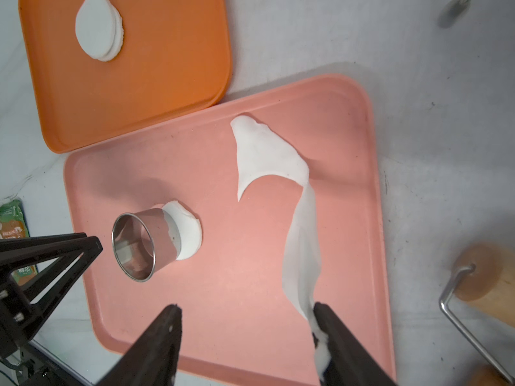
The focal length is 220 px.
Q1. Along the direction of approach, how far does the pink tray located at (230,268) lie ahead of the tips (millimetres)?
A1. 110 millimetres

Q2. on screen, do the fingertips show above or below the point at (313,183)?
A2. below

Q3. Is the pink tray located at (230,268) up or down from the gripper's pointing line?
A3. down

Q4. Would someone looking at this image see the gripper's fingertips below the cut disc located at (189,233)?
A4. yes

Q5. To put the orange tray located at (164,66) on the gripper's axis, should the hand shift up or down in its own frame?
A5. up

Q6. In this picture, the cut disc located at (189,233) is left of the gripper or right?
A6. left

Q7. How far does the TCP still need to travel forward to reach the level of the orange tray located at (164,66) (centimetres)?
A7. 20.4 centimetres

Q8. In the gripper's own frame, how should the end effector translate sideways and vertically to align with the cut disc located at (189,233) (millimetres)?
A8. left by 67 millimetres and down by 58 millimetres

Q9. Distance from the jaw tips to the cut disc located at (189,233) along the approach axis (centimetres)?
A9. 13.5 centimetres

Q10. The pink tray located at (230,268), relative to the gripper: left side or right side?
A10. left

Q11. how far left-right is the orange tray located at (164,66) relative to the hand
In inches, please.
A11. left by 3.6 inches

